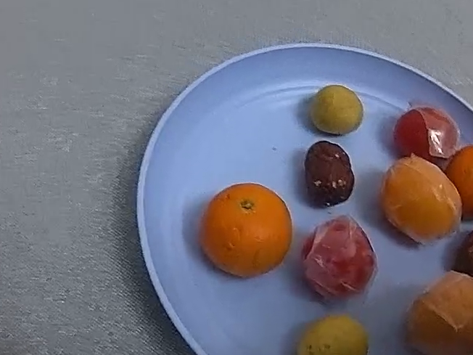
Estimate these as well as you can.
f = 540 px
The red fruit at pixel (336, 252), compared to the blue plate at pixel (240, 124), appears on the right side in the image.
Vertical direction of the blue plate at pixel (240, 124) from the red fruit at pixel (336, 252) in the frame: up
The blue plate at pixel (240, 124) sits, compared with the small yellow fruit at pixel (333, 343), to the left in the photo.
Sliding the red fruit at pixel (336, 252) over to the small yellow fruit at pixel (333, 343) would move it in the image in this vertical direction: down.
